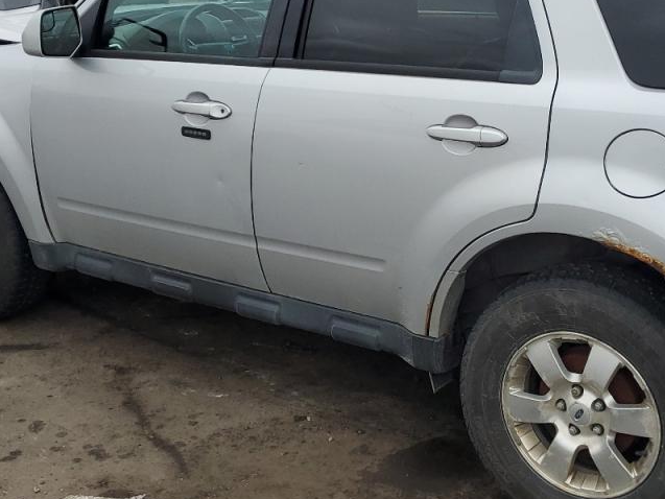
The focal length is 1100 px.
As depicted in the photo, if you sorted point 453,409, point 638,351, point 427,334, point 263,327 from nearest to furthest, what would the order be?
point 638,351
point 427,334
point 453,409
point 263,327

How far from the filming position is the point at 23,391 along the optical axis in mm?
4530

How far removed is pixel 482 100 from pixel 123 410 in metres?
1.99

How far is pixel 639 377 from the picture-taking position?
9.80 feet

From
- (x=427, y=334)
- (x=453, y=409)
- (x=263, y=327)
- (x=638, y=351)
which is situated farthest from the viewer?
(x=263, y=327)

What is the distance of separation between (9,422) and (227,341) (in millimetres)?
1017

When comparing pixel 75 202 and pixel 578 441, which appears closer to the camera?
pixel 578 441

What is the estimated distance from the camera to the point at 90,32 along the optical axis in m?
4.37

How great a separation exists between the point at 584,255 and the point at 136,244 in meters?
1.90

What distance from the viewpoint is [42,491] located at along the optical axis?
378 centimetres

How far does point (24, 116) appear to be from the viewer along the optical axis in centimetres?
459

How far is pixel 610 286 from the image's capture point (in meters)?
3.02

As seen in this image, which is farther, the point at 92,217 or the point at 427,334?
the point at 92,217

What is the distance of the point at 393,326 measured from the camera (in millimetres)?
3626

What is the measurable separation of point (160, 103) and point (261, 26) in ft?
1.61

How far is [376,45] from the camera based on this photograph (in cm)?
353

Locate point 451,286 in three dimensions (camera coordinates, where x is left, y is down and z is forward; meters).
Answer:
(-0.37, 0.11, 3.38)

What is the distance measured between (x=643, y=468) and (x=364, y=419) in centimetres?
135

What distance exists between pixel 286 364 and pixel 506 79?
1.95 meters

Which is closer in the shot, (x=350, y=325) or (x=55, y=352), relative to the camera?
(x=350, y=325)

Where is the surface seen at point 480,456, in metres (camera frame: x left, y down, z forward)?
(-0.47, 0.65, 3.47)

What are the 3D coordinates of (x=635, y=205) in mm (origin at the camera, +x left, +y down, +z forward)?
(-813, -117, 2882)

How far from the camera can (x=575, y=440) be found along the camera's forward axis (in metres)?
3.20
